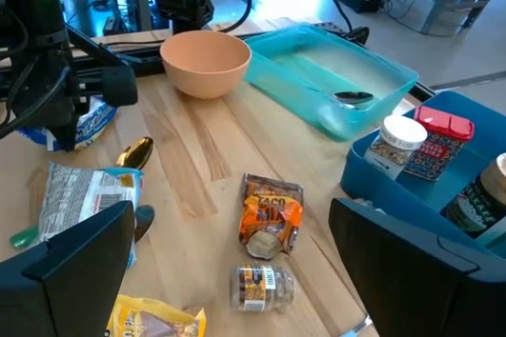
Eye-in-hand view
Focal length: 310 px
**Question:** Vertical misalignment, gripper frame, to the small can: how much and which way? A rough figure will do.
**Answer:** 6 inches down

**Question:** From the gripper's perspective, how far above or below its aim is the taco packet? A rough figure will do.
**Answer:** 5 inches down

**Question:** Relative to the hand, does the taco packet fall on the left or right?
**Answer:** right

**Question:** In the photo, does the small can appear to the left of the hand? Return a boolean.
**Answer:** false

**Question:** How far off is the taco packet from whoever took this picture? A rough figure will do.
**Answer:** 14 inches

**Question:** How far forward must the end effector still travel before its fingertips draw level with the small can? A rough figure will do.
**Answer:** 5 inches

